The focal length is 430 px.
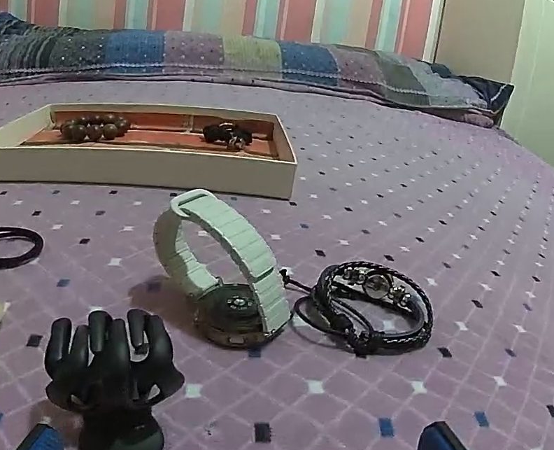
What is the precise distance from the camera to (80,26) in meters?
1.587

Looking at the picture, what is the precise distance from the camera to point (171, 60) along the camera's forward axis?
3.676 ft

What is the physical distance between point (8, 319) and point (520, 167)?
0.955m

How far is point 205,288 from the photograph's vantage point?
8.90 inches

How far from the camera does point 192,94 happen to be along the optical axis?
926mm

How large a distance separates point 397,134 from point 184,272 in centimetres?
69.3

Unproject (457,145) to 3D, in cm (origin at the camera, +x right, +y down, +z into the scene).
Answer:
(39.4, -18.6, 88.1)

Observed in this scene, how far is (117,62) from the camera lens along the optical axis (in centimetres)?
108.6

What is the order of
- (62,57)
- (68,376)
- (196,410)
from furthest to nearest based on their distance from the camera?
(62,57) → (196,410) → (68,376)

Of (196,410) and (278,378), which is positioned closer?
(196,410)

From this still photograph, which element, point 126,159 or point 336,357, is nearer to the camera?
point 336,357

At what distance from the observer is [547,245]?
1.430ft

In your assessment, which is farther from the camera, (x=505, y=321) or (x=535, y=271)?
(x=535, y=271)

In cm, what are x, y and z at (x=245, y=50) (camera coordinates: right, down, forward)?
(-7.9, -50.9, 118.3)

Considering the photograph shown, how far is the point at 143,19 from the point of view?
5.362ft

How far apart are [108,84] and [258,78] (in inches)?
16.14

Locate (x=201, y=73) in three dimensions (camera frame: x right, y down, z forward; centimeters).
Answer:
(-19.6, -42.6, 113.7)

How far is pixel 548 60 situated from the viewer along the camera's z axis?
4.268 feet

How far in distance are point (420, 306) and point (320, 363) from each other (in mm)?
89

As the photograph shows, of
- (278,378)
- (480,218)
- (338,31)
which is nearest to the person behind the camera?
(278,378)

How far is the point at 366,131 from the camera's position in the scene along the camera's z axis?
0.777 metres

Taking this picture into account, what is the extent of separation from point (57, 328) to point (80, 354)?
0.016m

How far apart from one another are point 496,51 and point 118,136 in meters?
1.468
